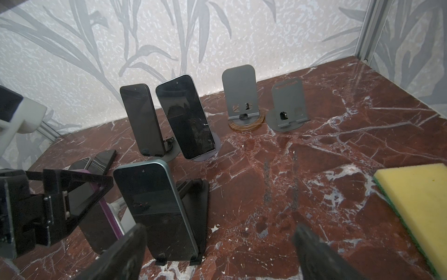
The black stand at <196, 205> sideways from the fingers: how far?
Roughly 3.5 cm to the left.
